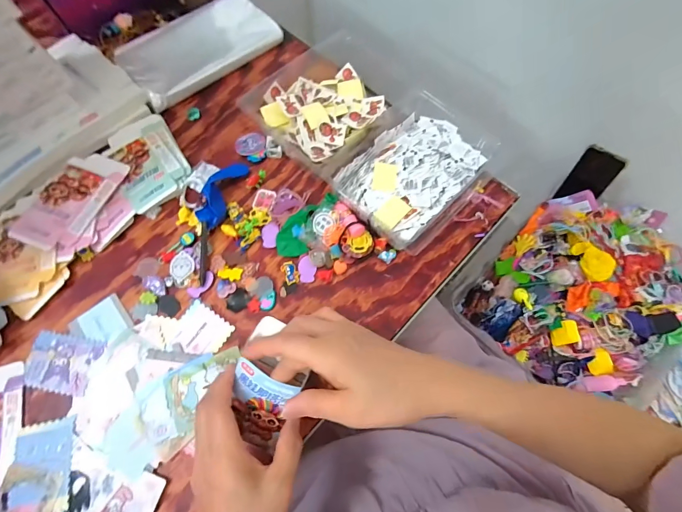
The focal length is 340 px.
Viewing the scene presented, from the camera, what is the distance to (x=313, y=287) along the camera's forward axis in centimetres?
43.0

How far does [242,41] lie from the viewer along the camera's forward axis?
568 mm

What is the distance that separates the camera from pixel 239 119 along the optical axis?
528mm

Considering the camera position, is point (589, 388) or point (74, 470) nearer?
point (74, 470)

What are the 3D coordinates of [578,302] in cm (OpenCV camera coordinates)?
(41.7, 8.2, 59.3)

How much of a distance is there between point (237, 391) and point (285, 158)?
13.08 inches

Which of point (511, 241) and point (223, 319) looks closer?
point (223, 319)

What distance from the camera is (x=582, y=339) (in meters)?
0.594

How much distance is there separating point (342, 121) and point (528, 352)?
0.510 metres

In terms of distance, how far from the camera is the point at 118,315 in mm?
415

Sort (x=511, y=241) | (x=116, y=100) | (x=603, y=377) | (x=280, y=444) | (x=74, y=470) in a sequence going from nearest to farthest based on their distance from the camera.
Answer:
(x=280, y=444) < (x=74, y=470) < (x=116, y=100) < (x=603, y=377) < (x=511, y=241)

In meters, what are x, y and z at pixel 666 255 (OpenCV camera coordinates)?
(0.623, -0.001, 0.645)

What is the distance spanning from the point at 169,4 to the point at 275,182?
44.0cm

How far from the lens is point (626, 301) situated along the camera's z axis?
0.617 metres

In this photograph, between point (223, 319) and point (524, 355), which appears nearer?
point (223, 319)

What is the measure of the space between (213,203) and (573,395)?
440 millimetres

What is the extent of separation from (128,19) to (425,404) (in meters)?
0.759

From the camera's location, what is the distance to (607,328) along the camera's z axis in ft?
1.986

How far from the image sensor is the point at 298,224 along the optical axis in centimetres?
44.8

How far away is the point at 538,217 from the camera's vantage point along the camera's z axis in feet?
2.223

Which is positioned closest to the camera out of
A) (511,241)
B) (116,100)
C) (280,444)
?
(280,444)

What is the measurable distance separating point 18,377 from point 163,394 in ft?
0.586

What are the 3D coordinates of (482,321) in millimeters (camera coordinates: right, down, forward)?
(270, 125, 641)
